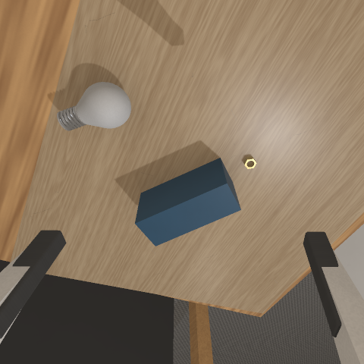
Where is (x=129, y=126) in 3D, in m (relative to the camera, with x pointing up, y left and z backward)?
(0.043, 0.038, -0.218)

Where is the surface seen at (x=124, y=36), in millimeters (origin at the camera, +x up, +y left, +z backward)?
(94, 35, -184)

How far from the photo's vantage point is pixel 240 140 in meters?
0.223

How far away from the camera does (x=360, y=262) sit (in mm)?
585

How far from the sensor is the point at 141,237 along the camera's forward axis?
0.284 m

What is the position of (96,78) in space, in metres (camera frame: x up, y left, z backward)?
(0.071, 0.056, -0.199)

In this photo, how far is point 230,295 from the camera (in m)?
0.346

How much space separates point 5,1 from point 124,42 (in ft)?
0.212

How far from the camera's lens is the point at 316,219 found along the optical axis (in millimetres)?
275

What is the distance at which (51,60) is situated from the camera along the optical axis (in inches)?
7.63

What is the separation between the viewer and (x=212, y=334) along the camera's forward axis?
203.3cm

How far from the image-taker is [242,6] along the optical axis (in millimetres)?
170

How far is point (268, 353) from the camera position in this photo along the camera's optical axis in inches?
90.04

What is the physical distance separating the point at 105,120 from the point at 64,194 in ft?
0.325
